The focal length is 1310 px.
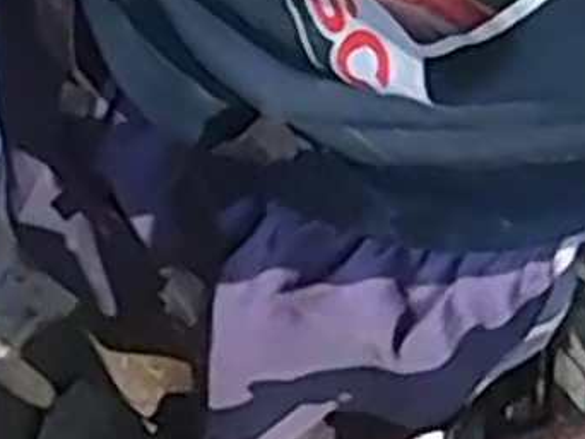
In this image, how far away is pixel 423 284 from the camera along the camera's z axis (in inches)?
23.14

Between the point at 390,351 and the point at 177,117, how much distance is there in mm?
203

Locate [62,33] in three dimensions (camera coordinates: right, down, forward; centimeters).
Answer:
(-9.6, -7.8, 53.9)

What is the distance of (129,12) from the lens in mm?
511

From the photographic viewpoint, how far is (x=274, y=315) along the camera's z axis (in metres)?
0.681

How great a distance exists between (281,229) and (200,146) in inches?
3.17

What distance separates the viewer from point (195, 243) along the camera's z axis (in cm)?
62.8

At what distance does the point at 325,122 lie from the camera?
456mm

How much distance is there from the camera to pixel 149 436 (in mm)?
1402

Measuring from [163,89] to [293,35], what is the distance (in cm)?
10.8

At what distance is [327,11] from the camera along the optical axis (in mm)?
410

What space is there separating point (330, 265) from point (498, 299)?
0.079 meters

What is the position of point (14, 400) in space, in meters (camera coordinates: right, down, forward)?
(-0.276, 0.181, 1.295)

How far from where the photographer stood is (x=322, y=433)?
0.952 metres

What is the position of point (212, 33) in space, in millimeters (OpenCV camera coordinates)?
(-28, -66, 459)

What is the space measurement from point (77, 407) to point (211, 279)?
0.729 metres

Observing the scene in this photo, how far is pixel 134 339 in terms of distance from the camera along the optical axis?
135.5 centimetres

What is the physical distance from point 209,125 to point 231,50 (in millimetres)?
60
